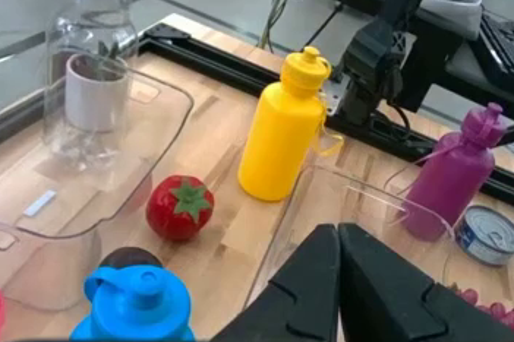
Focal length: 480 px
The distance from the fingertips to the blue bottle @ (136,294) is six inches.
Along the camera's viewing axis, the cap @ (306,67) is twenty inches out.
